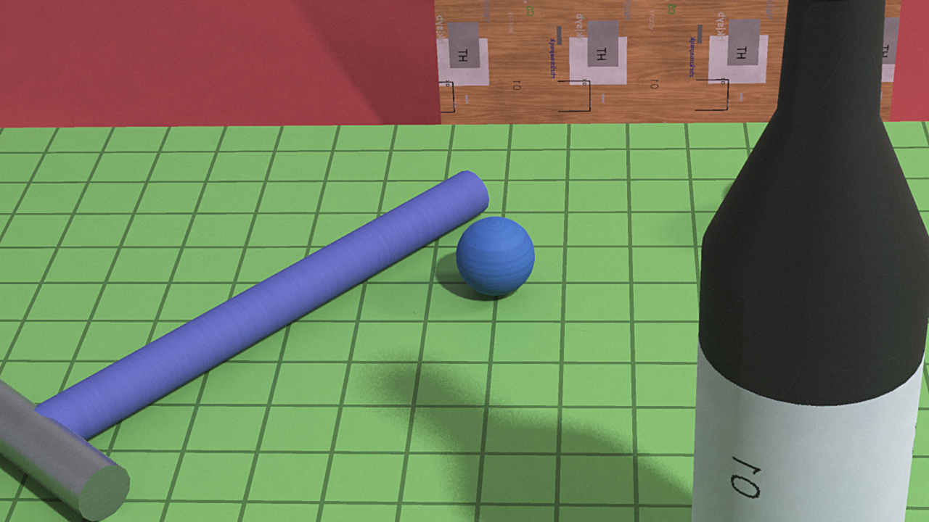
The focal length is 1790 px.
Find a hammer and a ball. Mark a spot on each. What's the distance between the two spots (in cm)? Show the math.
Hammer: at (206, 345), depth ≈ 84.5 cm
Ball: at (495, 256), depth ≈ 87.8 cm
Difference in the image plane ≈ 14.4 cm
Depth difference = 87.8 - 84.5 = 3.3 cm
Straight-line distance = √(difference in the image plane² + depth difference²) = √(14.4² + 3.3²) = 14.8 cm
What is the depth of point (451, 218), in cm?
94.0
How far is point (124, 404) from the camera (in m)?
0.818
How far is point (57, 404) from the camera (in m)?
0.802
